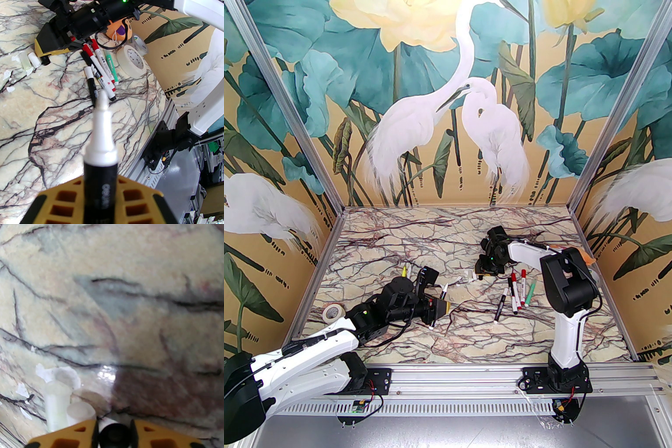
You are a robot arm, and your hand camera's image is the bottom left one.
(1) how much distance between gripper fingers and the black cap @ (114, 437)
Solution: approx. 0.5 in
